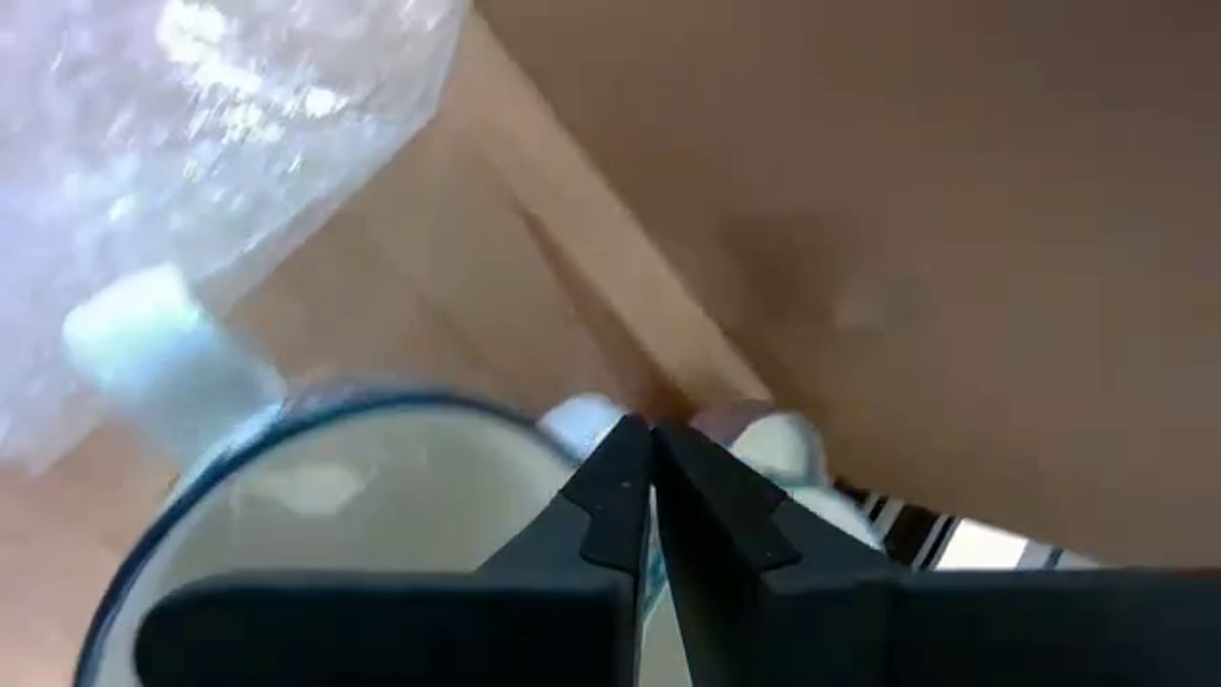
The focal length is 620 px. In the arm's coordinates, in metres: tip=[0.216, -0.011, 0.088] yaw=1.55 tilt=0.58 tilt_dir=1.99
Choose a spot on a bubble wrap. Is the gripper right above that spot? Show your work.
Bubble wrap: at (205, 115)
Going straight down, the gripper lands at: (459, 364)
Gap right in the picture ≈ -0.069 m
Gap up in the picture ≈ 0.074 m
Picture right, in the arm's axes = (cos(yaw), sin(yaw)) = (cos(1.55), sin(1.55)) = (0.021, 1.000)
Picture up, in the arm's axes = (-sin(yaw), cos(yaw)) = (-1.000, 0.021)
Move = gap right × picture right + gap up × picture up = -0.069 × (0.021, 1.000) + 0.074 × (-1.000, 0.021) = (-0.075, -0.067) m
New position = tip + move = (0.216, -0.011) + (-0.075, -0.067) = (0.141, -0.078) m
Distance to move = √((-0.075)² + (-0.067)²) = 0.101 m
Lined up (within 0.02 m)? 0.101 ≥ 0.02, so no
